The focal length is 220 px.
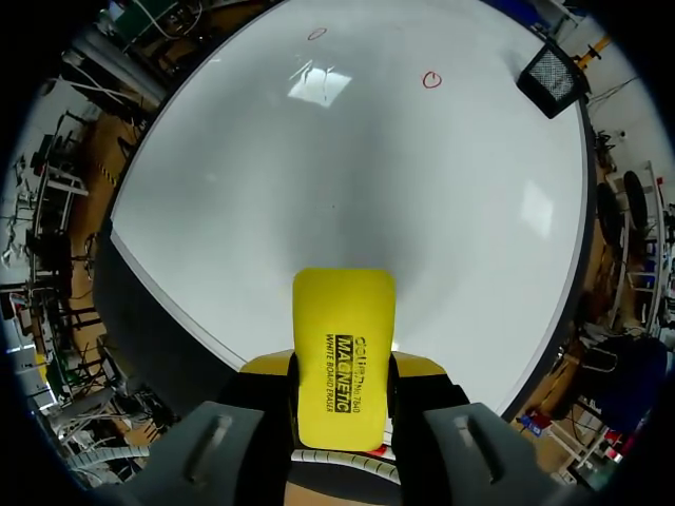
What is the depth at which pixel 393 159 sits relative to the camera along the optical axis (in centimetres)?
17.1

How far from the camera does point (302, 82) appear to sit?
6.93 inches

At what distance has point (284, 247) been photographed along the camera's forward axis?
0.176 meters

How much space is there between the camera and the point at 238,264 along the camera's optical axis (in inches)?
7.00

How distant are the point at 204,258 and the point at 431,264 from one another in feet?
0.663

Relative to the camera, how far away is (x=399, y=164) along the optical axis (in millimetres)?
171

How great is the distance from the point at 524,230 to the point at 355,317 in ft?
0.641

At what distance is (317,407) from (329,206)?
14.1 cm

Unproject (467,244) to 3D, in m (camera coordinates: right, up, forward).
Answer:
(0.106, 0.012, 0.168)

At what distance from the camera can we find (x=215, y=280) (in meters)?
0.179

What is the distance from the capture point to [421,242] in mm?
170

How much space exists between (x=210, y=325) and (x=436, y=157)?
0.259 m

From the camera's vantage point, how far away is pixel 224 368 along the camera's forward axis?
0.585 ft

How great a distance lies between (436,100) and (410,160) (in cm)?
8.5

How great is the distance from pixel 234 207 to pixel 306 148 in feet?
0.269

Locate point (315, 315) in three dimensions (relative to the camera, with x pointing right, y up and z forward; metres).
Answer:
(-0.011, -0.024, 0.091)

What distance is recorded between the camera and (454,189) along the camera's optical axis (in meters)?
0.168

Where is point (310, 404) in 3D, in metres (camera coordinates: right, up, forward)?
(-0.015, -0.069, 0.088)
